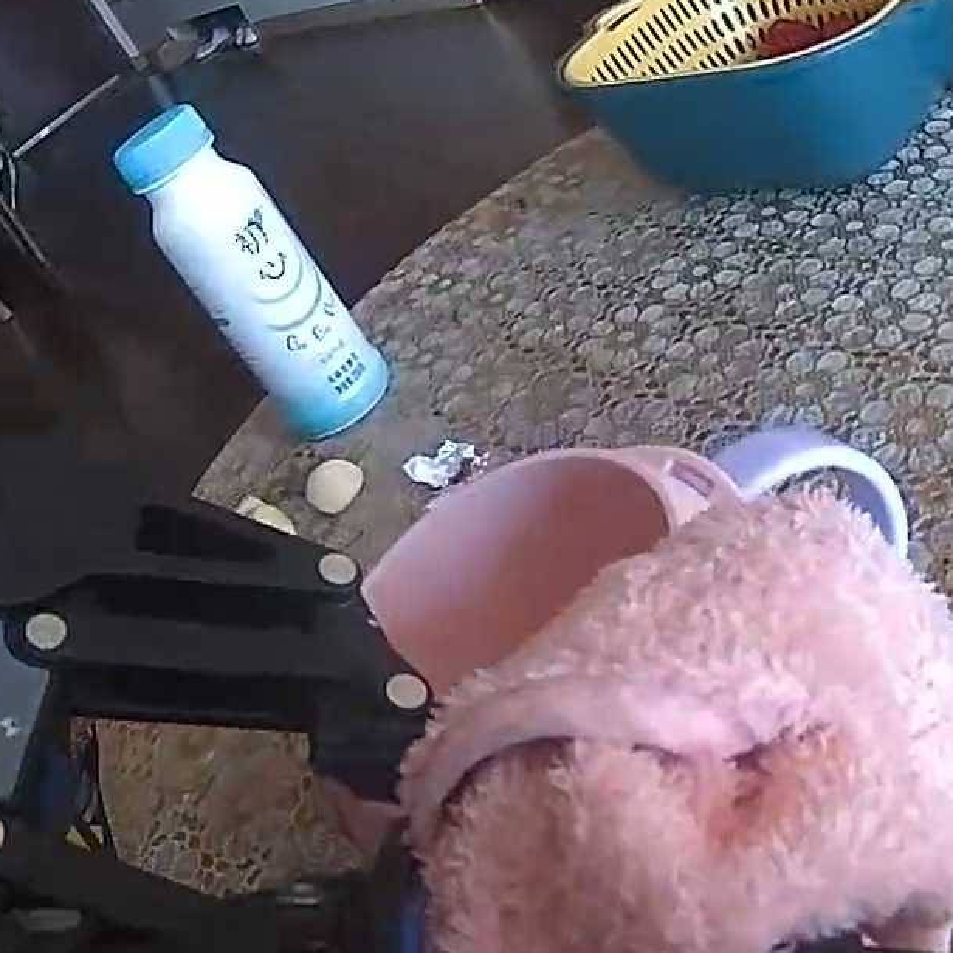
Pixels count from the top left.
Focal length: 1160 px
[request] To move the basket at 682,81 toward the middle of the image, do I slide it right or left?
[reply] left
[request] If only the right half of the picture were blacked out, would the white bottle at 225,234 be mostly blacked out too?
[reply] no
